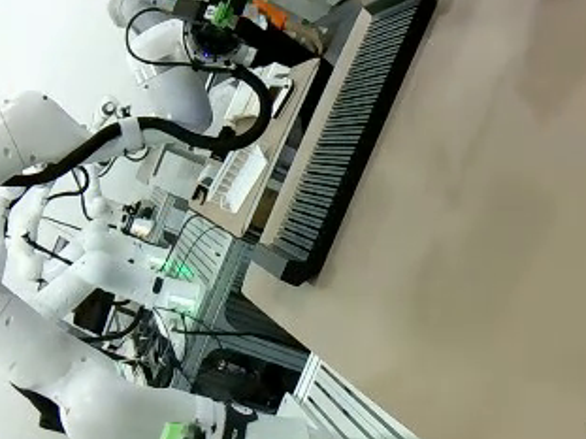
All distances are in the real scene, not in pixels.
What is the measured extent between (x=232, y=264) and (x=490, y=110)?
154.4cm

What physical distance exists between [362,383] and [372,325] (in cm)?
6.8

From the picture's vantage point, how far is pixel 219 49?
898 millimetres

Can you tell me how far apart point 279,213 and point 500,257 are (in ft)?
2.09

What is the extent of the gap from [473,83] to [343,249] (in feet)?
0.90

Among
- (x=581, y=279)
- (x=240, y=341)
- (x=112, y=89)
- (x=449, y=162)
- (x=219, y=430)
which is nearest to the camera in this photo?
(x=581, y=279)

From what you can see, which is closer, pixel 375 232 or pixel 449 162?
pixel 449 162

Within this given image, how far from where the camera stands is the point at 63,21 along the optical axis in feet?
16.31

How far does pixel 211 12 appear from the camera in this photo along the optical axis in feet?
2.86

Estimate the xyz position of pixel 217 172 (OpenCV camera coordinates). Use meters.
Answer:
(-0.295, -0.183, 2.627)

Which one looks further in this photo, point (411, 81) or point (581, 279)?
point (411, 81)

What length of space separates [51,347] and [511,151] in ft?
2.25

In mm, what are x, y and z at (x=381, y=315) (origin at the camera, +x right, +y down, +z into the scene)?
(93, 102, 711)

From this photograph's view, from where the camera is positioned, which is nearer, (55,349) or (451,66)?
(451,66)

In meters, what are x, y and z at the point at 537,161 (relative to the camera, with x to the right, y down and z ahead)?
(0.211, -0.052, 0.561)

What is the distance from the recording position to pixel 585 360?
420 millimetres

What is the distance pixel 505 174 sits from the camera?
1.973 feet

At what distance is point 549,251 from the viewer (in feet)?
1.64

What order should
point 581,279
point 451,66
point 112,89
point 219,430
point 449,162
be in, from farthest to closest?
point 112,89
point 219,430
point 451,66
point 449,162
point 581,279

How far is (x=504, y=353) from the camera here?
1.644 ft

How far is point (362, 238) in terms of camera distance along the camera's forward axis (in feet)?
2.72

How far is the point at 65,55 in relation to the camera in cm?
503.4

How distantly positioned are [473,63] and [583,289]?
1.244 feet
